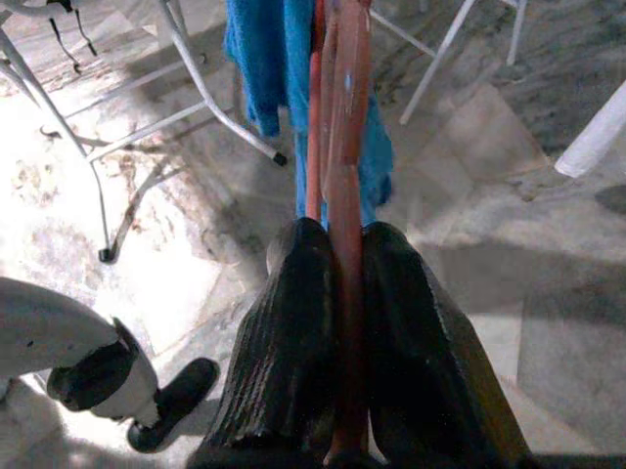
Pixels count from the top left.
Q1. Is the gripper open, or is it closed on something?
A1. Closed on something

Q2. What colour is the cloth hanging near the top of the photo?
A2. Blue

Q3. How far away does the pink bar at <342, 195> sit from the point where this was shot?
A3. 84 millimetres

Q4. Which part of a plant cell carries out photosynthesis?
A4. The chloroplast

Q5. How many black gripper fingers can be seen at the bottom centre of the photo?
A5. There are two black gripper fingers.

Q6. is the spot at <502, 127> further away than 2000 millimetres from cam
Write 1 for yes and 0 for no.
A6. 0

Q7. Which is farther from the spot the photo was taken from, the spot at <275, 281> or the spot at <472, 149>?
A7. the spot at <472, 149>

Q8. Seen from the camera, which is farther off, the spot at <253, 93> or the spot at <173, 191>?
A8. the spot at <173, 191>

